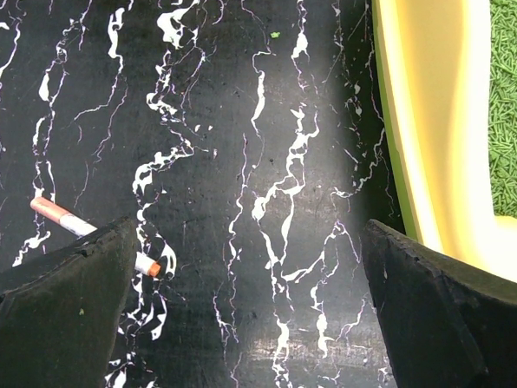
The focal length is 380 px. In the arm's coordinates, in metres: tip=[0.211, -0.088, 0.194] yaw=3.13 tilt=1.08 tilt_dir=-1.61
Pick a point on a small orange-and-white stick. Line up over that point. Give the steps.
Small orange-and-white stick: at (45, 207)
Spot straight below the gripper: (239, 246)
Error right in the picture ~ -0.165 m
Error up in the picture ~ 0.031 m
Picture right, in the arm's axes = (cos(yaw), sin(yaw)) = (cos(3.13), sin(3.13)) = (-1.000, 0.012)
Picture up, in the arm's axes = (-sin(yaw), cos(yaw)) = (-0.012, -1.000)
Move = error right * picture right + error up * picture up = -0.165 * (-1.000, 0.012) + 0.031 * (-0.012, -1.000) = (0.165, -0.033) m
Goal = tip + move = (0.211, -0.088) + (0.165, -0.033) = (0.376, -0.121) m
Length of the move = sqrt(0.165**2 + (-0.033)**2) = 0.168 m
Lined up before the move (within 0.02 m)? 0.168 >= 0.02, so no
